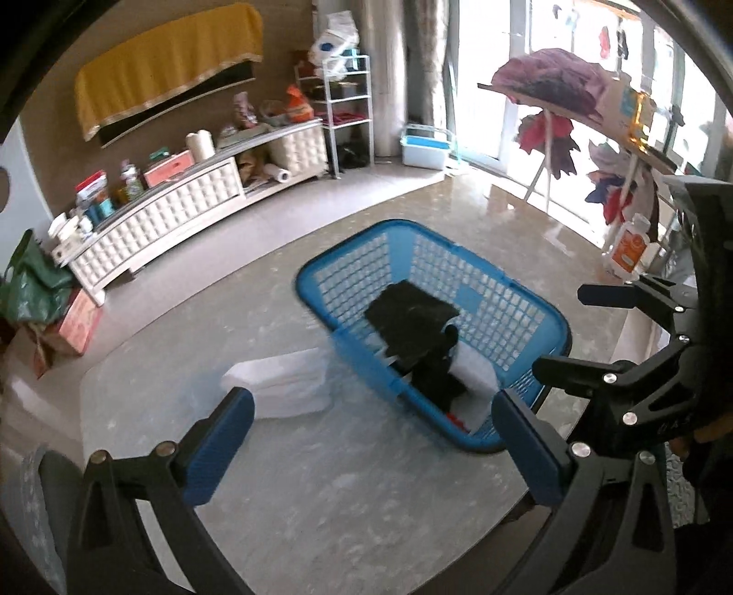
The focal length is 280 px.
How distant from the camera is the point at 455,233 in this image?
1.761 feet

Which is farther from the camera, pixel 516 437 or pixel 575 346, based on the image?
pixel 575 346

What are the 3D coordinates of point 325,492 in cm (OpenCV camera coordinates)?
(-4.9, 20.2, 25.5)

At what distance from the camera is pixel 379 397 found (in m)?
0.329

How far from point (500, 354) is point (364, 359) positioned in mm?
195

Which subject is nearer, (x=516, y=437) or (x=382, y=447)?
(x=516, y=437)

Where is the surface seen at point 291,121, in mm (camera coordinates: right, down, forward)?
(-450, -1059, 1316)

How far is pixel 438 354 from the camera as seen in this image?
0.278 metres

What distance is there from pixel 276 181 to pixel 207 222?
0.478 meters

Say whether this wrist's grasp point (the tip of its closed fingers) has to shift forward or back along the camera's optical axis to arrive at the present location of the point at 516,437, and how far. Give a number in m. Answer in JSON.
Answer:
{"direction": "back", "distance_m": 0.050}

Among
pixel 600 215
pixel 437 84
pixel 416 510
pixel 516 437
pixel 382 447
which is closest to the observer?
pixel 516 437

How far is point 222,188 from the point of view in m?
1.275

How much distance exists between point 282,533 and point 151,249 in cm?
153.3

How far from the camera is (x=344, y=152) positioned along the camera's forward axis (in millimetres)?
1653

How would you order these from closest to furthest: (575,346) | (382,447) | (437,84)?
1. (382,447)
2. (575,346)
3. (437,84)

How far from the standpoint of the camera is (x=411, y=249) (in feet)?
1.178

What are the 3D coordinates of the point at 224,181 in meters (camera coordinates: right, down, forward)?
(-0.783, -0.670, 1.258)

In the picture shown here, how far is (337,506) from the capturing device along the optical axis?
0.245 m

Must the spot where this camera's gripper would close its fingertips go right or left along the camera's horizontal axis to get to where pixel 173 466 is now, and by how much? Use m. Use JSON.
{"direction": "left", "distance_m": 0.054}

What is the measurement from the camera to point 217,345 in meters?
0.387

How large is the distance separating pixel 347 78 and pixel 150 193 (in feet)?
4.166

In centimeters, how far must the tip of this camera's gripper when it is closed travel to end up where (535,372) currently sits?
9.0

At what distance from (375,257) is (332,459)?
0.248 m

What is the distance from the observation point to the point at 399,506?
24.2cm

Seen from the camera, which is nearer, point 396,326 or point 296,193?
point 396,326

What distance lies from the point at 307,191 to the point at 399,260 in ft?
4.618

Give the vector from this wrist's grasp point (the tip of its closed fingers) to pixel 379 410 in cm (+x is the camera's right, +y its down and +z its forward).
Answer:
(1.1, 8.9, 18.8)
